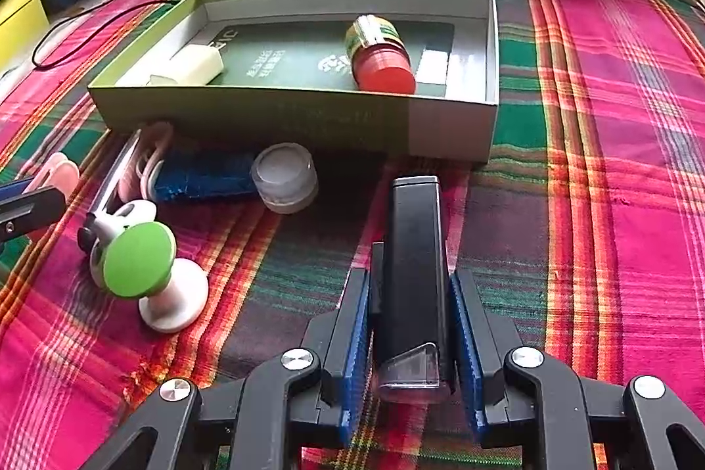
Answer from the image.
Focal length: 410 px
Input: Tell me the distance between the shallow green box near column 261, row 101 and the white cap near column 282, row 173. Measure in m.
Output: Approximately 0.040 m
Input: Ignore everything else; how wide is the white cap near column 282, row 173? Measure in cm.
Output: Approximately 2.6 cm
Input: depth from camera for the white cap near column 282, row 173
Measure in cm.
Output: Approximately 16.3 cm
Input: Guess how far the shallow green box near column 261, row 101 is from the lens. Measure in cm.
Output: Approximately 17.7 cm
